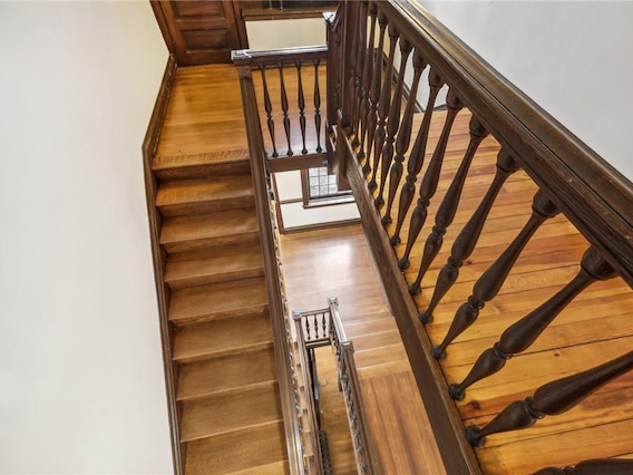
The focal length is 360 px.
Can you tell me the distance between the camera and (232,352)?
8.35 ft

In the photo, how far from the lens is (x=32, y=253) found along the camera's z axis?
4.05 feet

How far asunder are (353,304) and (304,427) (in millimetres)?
2404

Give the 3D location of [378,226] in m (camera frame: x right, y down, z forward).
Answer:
(0.27, -0.05, 1.55)

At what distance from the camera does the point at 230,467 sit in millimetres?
2248

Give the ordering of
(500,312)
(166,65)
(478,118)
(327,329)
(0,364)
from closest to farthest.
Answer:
(478,118) < (0,364) < (500,312) < (166,65) < (327,329)

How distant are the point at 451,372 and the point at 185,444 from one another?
6.44 feet

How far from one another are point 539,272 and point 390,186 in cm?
67

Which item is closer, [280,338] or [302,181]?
[280,338]

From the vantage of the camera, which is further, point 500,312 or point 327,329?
point 327,329

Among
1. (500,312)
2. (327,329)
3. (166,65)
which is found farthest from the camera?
(327,329)

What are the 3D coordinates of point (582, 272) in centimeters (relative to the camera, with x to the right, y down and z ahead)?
(39, 5, 52)

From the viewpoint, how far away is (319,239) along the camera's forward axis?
19.2 feet

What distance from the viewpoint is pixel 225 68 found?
4.18 meters

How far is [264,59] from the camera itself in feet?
7.90

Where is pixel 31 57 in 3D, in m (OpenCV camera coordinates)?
(-1.10, -0.70, 1.45)

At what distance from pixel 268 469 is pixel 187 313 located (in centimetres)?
113

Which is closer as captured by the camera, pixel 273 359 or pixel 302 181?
pixel 273 359

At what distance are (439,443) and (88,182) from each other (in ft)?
5.99

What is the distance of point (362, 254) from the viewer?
5574 millimetres

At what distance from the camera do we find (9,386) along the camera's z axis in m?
1.03

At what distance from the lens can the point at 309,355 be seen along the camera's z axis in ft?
14.6

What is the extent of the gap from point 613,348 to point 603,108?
1.06m
